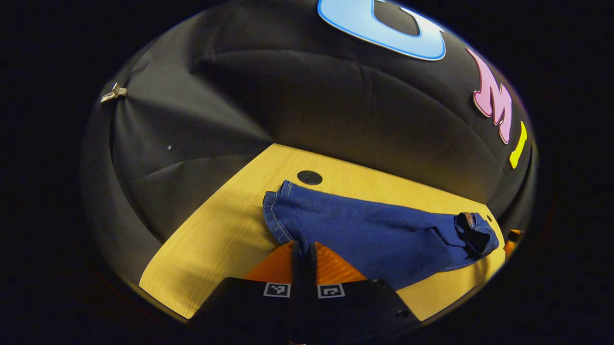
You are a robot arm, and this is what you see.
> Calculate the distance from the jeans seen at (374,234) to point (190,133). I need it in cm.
42.7
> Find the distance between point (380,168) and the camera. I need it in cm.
34.2
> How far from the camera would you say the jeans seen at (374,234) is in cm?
18.4
